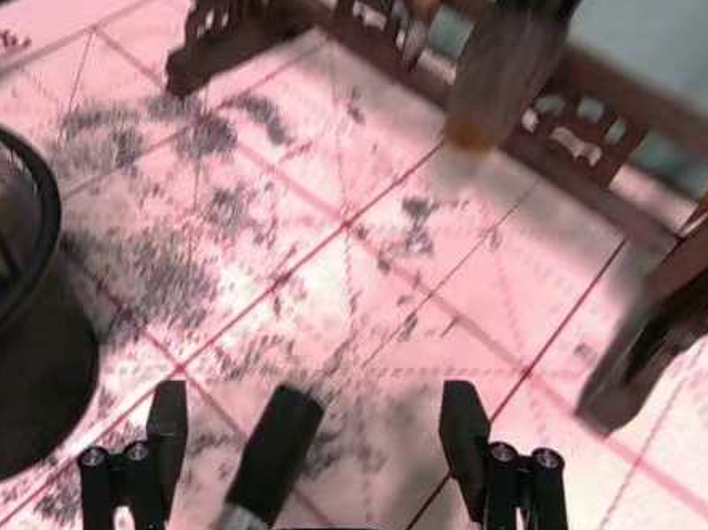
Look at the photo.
[request] How wide does the cap at (272, 453) measure, in cm? Format: JSON
[reply] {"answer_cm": 2.0}
[request] what length is the cap at (272, 453)
Use cm. Format: JSON
[reply] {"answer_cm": 4.5}
